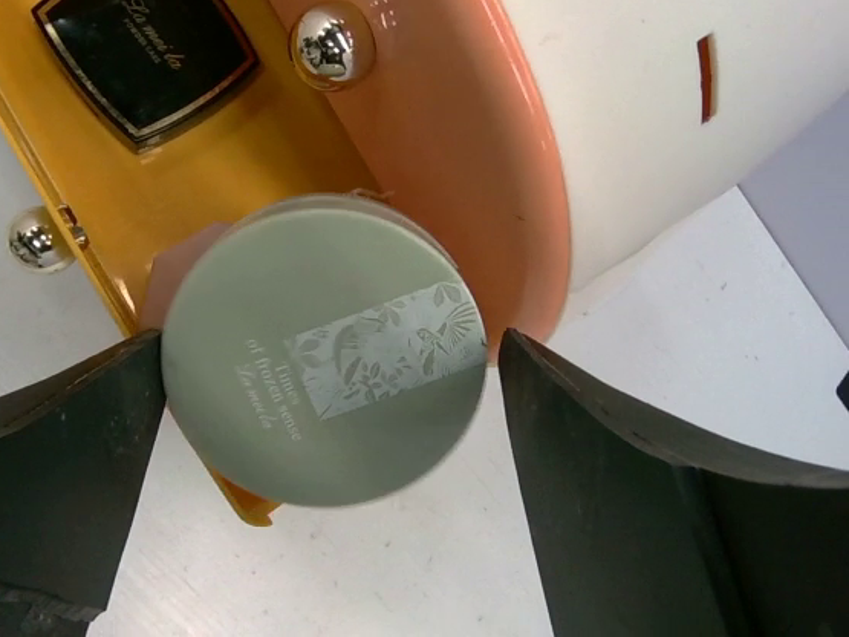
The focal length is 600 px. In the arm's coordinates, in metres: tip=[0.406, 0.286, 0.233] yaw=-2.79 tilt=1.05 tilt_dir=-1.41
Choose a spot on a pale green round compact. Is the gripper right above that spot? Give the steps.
Pale green round compact: at (323, 337)
Spot straight below the gripper: (334, 345)
Error right in the picture ≈ -0.007 m
Error up in the picture ≈ 0.001 m
Picture right, in the arm's axes = (cos(yaw), sin(yaw)) = (cos(-2.79), sin(-2.79)) = (-0.939, -0.344)
Picture up, in the arm's axes = (-sin(yaw), cos(yaw)) = (0.344, -0.939)
Move = error right × picture right + error up × picture up = -0.007 × (-0.939, -0.344) + 0.001 × (0.344, -0.939) = (0.007, 0.001) m
Goal = tip + move = (0.406, 0.286) + (0.007, 0.001) = (0.413, 0.287) m
Length of the move = √(0.007² + 0.001²) = 0.007 m
Lined up (within 0.02 m)? 0.007 < 0.02, so yes
